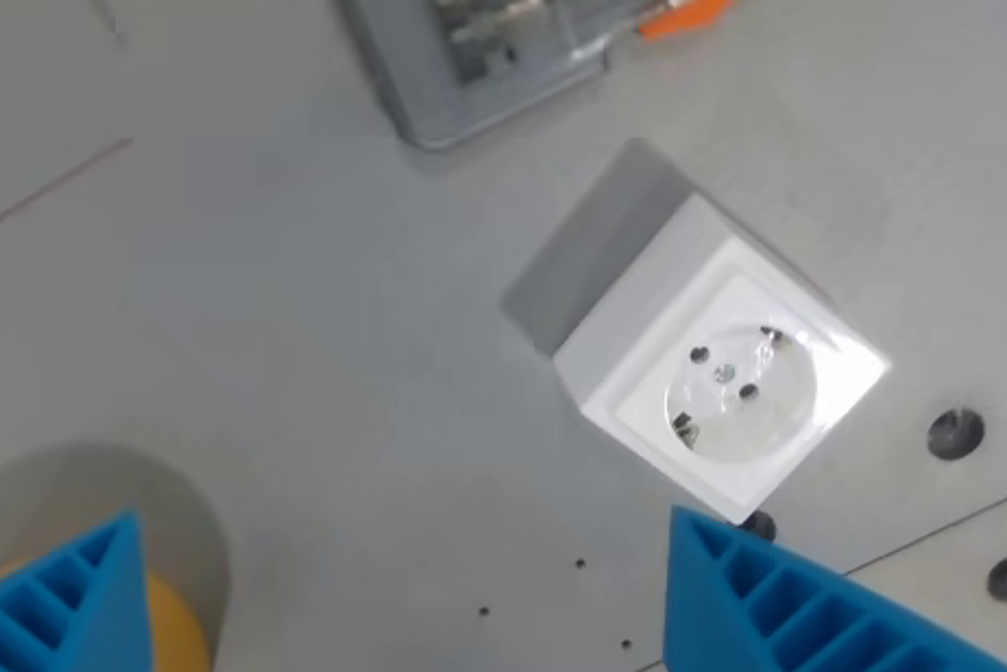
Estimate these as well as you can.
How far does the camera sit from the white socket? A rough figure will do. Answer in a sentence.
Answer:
The distance between the lens and the white socket is 0.37 m.
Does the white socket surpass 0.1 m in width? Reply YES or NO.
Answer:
NO.
